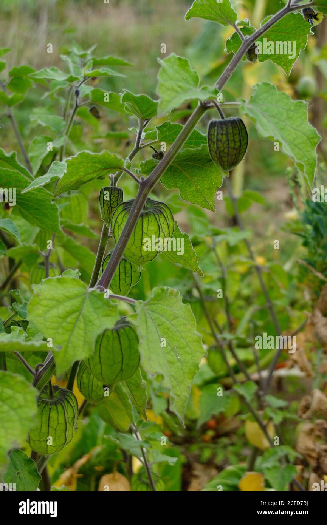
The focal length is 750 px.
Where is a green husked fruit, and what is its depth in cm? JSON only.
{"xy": [115, 354], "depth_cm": 40.9}
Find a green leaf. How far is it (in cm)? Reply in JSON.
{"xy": [176, 342], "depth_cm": 40.8}
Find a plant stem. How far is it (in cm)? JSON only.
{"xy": [145, 192], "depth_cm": 40.9}
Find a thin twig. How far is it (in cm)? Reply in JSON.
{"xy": [144, 459], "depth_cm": 57.5}
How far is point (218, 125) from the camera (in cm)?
39.5
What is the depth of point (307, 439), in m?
0.729
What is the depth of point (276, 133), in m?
0.373
